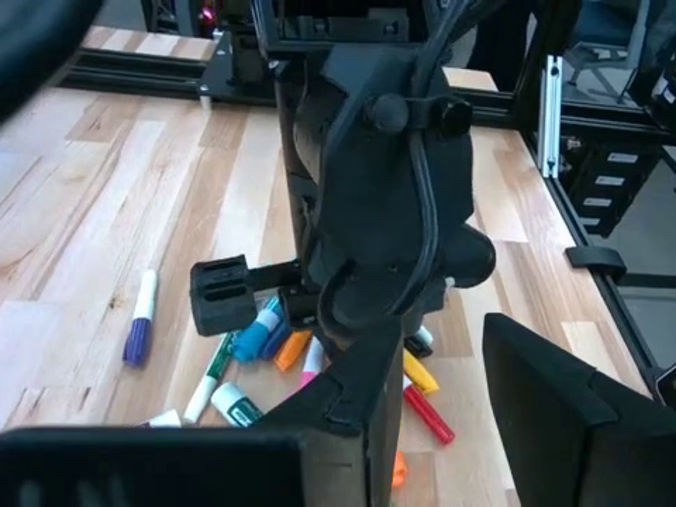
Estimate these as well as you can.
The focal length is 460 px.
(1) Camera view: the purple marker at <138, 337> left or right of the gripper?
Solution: left
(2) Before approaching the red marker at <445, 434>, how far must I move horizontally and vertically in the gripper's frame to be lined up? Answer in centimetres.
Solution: In gripper coordinates, pointing the fingers straight at the red marker at <445, 434> calls for a shift of 2 cm to the right and 16 cm down.
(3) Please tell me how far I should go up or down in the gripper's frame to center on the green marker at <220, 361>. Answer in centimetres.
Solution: The up/down move of the end effector in its own frame that lines it up with the green marker at <220, 361> is 12 cm down.
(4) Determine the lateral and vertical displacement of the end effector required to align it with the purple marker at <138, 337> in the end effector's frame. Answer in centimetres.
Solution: Move 20 cm to the left and 11 cm down.
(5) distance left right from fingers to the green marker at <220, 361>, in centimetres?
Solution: Should be 14 cm to the left.
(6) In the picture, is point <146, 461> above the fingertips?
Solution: No.
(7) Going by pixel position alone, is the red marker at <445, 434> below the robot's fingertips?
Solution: Yes.
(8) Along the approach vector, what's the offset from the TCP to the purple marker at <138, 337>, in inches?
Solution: About 7 in.
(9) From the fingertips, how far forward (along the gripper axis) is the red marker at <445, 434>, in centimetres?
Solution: Roughly 15 cm.
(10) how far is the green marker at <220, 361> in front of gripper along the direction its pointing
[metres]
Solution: 0.18 m.
